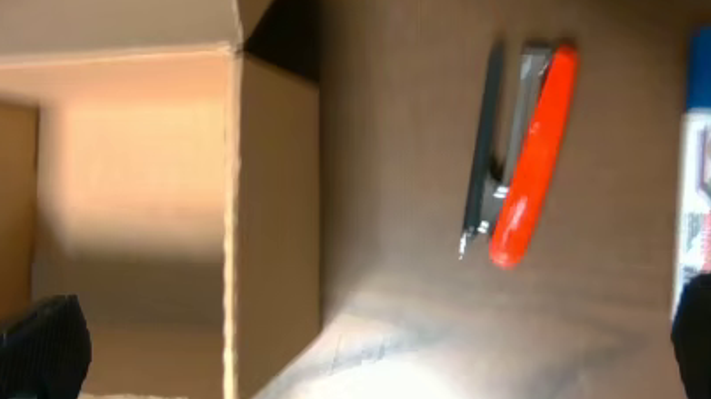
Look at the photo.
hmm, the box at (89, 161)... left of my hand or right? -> Left.
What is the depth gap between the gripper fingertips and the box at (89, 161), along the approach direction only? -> 9.1 inches.
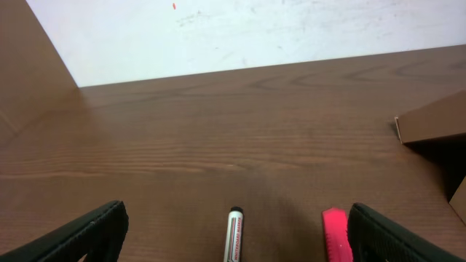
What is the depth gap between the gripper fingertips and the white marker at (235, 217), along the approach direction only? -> 4.6 inches.
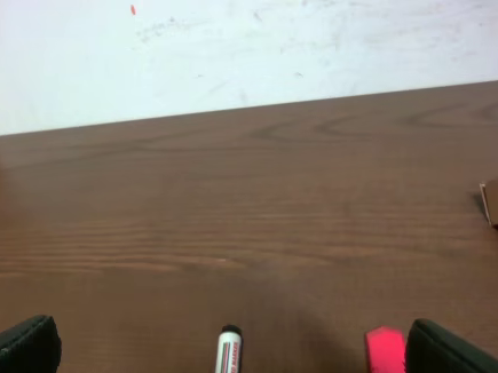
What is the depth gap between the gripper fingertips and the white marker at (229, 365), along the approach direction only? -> 4.0 inches.
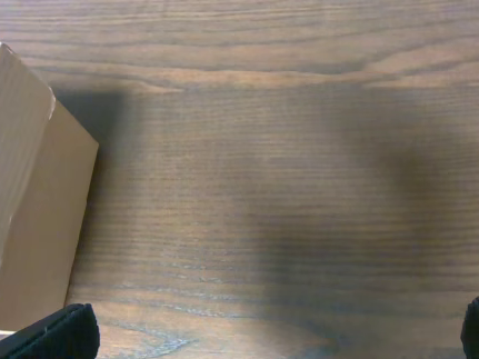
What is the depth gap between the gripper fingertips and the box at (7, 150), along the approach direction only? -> 3.4 inches.
